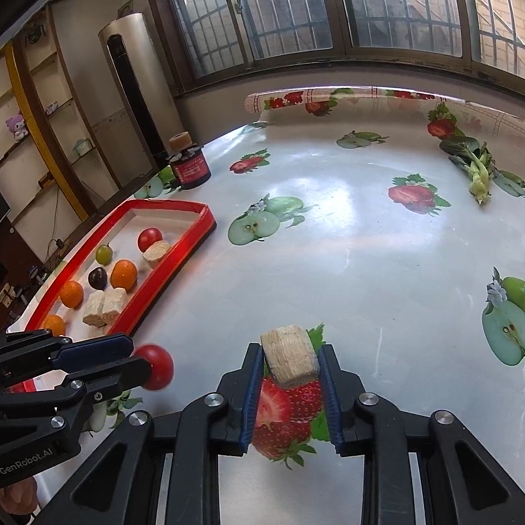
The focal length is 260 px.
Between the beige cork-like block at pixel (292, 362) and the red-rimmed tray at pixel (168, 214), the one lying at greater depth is the red-rimmed tray.
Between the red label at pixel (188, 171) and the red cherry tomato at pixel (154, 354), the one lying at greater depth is the red label.
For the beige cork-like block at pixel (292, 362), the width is 0.022 m.
